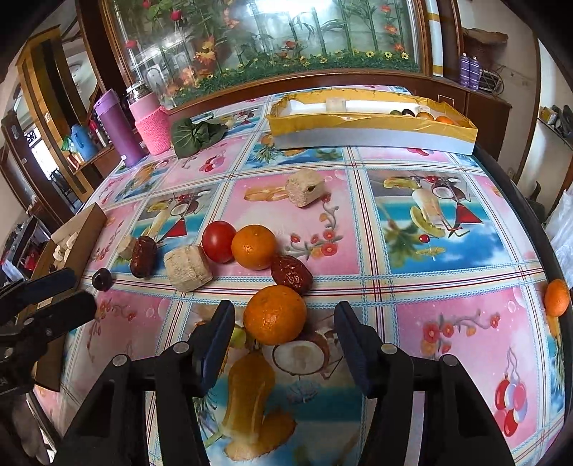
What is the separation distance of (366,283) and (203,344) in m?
0.107

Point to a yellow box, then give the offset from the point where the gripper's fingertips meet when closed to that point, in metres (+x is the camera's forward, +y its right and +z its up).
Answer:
(372,122), offset (0.085, 0.105, 0.184)

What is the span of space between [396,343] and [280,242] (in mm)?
115

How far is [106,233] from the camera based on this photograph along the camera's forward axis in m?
0.262

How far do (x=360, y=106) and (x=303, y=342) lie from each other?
39.8 centimetres

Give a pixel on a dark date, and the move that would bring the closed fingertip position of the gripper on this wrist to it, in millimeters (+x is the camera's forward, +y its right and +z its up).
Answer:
[144,257], offset (45, -129, 27)

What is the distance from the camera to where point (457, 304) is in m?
0.111

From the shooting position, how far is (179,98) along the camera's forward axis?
106.7 centimetres

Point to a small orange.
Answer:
(556, 297)

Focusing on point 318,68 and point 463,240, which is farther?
point 318,68

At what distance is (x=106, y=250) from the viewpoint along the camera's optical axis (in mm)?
234

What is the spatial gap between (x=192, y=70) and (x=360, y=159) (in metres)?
1.332

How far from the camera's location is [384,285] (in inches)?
5.29

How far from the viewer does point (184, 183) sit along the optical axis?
27.9cm

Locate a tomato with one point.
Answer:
(219,241)

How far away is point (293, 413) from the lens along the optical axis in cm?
9.7

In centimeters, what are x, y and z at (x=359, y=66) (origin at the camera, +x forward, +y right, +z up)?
(85.8, 42.2, 99.9)

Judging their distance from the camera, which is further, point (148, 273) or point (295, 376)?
point (148, 273)

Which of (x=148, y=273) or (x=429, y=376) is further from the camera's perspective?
(x=148, y=273)

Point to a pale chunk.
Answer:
[187,269]

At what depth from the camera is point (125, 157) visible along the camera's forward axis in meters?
0.426

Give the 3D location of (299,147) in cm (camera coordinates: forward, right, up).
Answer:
(26.6, 2.1, 13.0)

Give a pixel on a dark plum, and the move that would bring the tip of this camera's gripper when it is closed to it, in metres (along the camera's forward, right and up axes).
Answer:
[102, 279], offset (0.049, -0.199, 0.001)
